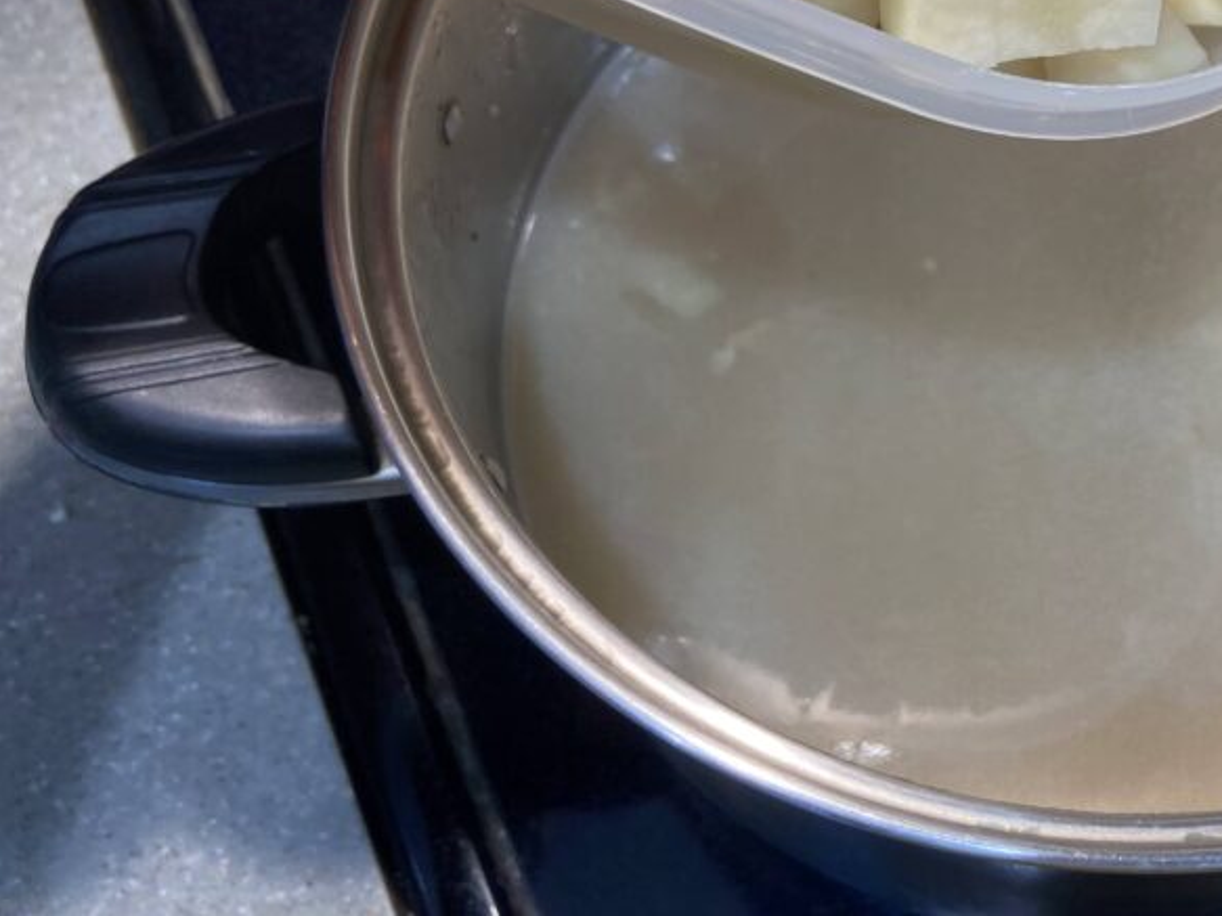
Depth reading at the black pot handle located at (195,323)? Report lengths in millimeters.

Approx. 399 mm.

Length of the straight line joining the black pot handle located at (195,323) and the cloudy water in pot located at (1124,407)? Report lengths in millimeters.

Approx. 165 mm.

Say how far the spot at (619,160) is from the spot at (940,411). Report lengths in millimeters.

Approx. 86 mm.

